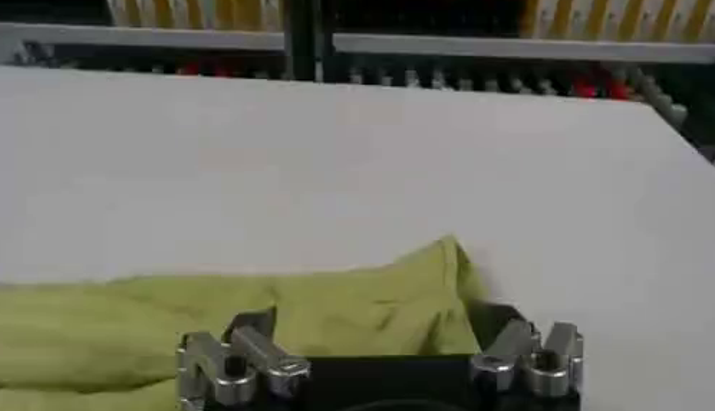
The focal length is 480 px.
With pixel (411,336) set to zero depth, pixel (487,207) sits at 5.5 inches.
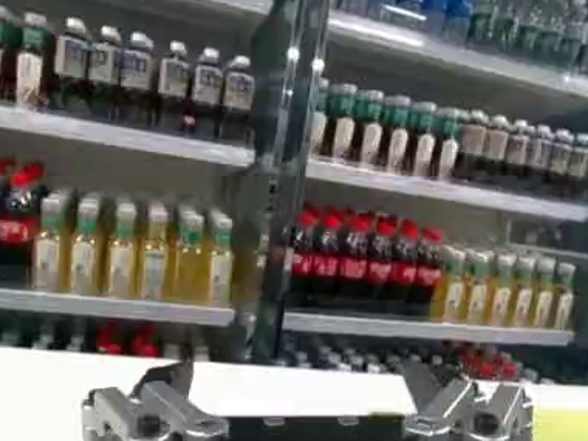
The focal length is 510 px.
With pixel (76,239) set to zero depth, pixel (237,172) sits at 9.2 inches.
